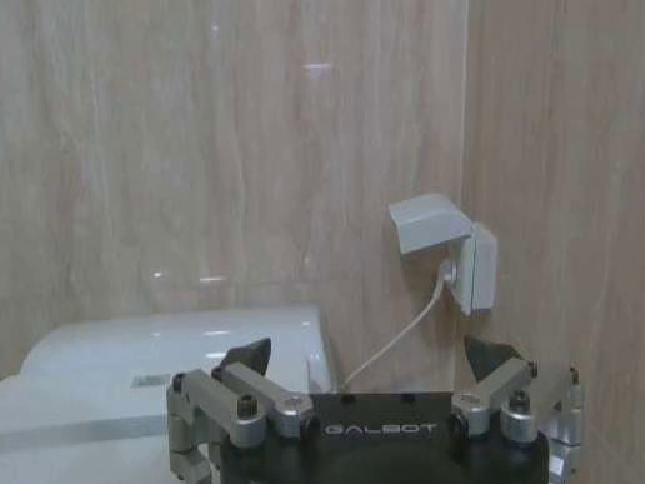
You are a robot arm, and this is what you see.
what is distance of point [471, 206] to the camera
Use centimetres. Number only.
68.9

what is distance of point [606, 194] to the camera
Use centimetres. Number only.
38.3

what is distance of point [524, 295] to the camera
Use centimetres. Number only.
53.5

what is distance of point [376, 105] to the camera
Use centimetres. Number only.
70.3

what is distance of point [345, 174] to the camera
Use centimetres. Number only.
72.1

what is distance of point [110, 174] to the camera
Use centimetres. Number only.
70.4

